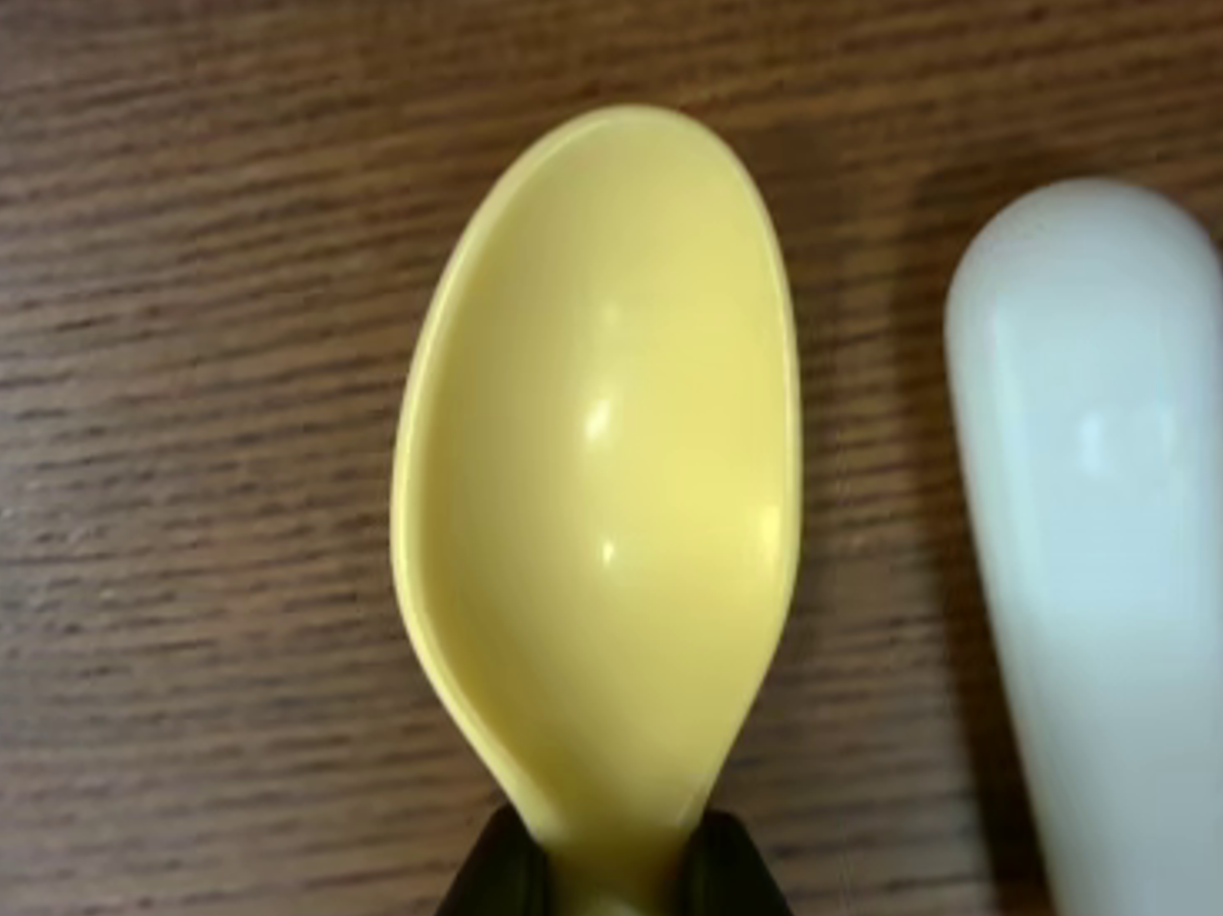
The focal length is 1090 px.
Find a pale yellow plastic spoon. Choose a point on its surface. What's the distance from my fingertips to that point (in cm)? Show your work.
Where the fingertips would meet: pixel (610, 859), depth ~ 9.5 cm
Pale yellow plastic spoon: pixel (598, 501), depth ~ 8.5 cm
Forward = object depth - fingertip depth = 8.5 - 9.5 = -1.0 cm
Right of the fingertips ~ -0.1 cm
Down from the fingertips ~ -3.2 cm
Distance = sqrt(forward**2 + right**2 + down**2) = sqrt((-1.0)**2 + (-0.1)**2 + (-3.2)**2) = 3.4 cm
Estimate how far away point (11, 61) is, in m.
0.089
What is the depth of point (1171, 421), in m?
0.081
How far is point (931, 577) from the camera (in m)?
0.096
